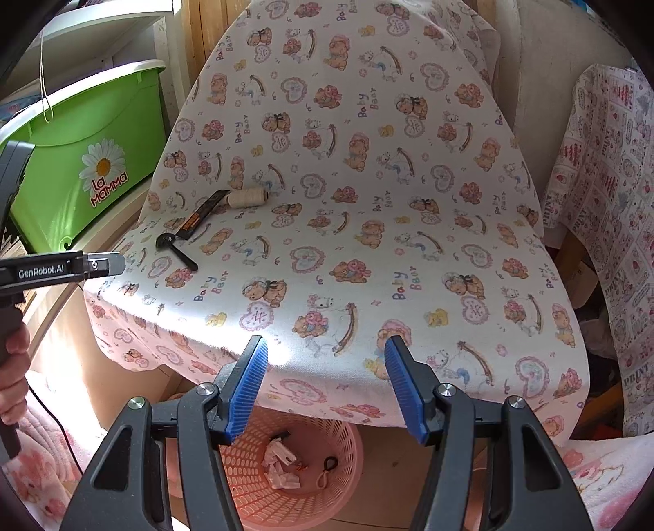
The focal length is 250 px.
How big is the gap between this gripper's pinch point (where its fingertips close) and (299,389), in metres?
0.056

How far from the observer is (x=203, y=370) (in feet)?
0.770

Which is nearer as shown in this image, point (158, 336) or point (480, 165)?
point (158, 336)

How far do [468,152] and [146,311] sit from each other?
40.0cm

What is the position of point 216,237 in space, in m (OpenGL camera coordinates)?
(-0.126, 0.043, -0.266)

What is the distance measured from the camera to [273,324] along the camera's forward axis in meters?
0.178

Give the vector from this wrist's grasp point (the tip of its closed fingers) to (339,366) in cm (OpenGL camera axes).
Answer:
(0.7, -2.1, -2.2)

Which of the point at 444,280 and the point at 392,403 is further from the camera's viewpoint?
the point at 444,280

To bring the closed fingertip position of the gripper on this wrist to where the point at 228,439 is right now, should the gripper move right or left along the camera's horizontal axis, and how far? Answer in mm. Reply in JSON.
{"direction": "left", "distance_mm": 31}

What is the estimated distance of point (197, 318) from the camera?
7.28 inches

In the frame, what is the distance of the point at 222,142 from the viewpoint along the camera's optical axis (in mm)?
299

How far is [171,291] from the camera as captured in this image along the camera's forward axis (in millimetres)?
209

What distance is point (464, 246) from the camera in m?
0.229

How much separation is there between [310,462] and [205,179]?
0.567 m

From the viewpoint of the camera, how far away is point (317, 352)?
0.525ft

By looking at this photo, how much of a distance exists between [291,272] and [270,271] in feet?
0.067

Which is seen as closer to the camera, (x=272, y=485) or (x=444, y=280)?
(x=444, y=280)

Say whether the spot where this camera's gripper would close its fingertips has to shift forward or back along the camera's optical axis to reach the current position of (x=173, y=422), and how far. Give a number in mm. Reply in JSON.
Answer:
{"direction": "back", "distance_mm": 69}

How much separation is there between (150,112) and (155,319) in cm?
49.3

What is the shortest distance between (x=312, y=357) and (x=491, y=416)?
0.381 ft

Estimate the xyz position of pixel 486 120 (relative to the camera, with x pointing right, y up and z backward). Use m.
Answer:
(0.188, 0.183, -0.209)

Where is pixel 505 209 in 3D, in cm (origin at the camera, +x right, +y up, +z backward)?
(24.7, 9.1, -27.4)

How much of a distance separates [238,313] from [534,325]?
9.60 inches

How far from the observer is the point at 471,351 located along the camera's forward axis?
14.8cm

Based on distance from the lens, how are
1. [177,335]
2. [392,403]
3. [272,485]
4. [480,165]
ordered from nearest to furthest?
[392,403]
[177,335]
[480,165]
[272,485]

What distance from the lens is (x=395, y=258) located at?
221 millimetres

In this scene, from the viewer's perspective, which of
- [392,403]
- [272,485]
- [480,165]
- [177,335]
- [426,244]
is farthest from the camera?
[272,485]
